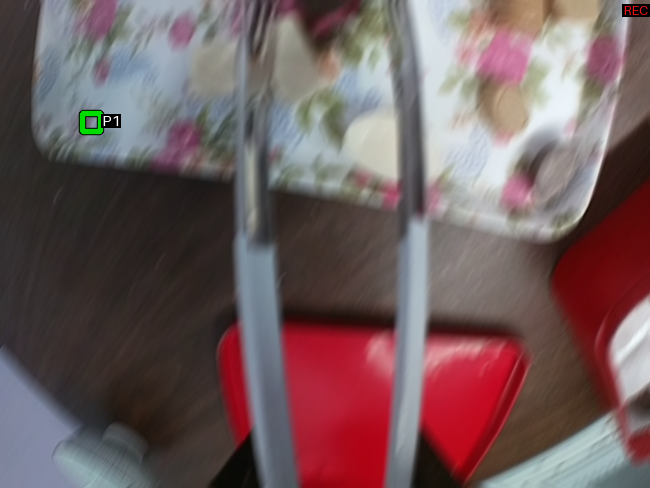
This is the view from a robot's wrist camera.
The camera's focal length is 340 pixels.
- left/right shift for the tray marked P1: Left: 14 centimetres.
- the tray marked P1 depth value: 15 centimetres.
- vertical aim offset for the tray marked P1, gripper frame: Up: 9 centimetres.
